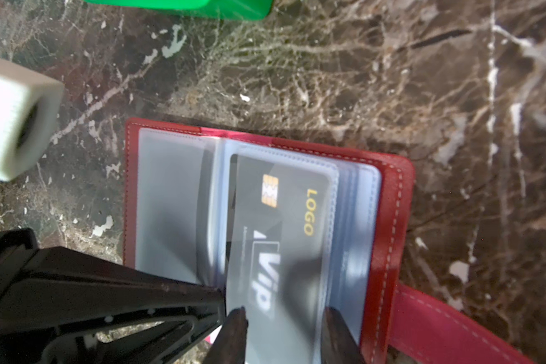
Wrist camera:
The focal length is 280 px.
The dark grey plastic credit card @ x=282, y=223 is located 3 centimeters from the end effector's fingertips.
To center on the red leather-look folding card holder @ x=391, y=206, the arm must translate right.
